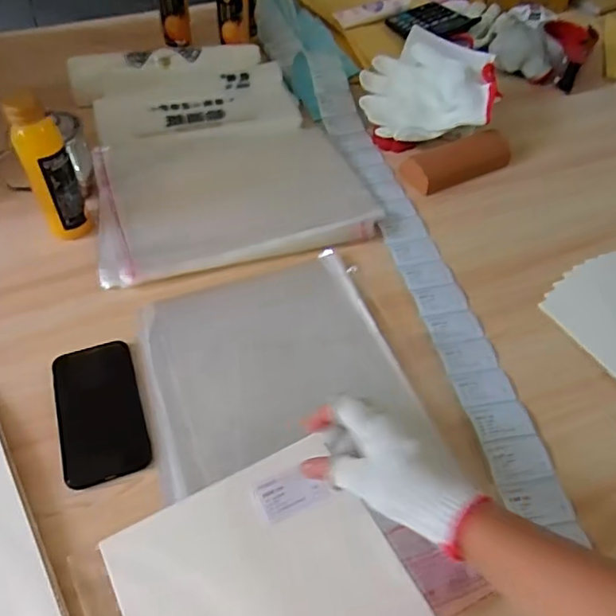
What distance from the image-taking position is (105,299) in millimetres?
637

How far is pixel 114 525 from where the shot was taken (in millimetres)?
476

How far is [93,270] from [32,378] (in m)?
0.160

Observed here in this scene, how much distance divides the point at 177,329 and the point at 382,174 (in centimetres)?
36.8

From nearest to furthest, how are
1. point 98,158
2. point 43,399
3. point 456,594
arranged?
point 456,594 < point 43,399 < point 98,158

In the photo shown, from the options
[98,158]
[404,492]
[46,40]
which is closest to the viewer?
[404,492]

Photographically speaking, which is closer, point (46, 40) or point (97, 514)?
point (97, 514)

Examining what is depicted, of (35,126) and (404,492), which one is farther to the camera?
(35,126)

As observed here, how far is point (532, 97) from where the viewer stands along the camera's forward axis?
0.958m

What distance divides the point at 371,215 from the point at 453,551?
1.413ft

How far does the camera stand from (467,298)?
2.160ft

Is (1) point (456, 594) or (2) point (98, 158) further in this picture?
(2) point (98, 158)

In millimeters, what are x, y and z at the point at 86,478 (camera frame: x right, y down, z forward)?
(-197, 152, 505)

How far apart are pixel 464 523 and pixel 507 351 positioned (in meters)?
0.258

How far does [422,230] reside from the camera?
28.72 inches

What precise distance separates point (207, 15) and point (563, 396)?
0.933m

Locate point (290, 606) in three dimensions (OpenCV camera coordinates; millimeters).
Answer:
(-13, 233, 444)

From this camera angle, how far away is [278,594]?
0.448m

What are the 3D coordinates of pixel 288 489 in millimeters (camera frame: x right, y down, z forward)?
(-17, 159, 499)

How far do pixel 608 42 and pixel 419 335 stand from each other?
2.675 feet

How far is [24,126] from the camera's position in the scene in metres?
0.598

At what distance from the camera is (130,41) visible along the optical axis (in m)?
0.951

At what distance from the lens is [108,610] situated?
431 mm
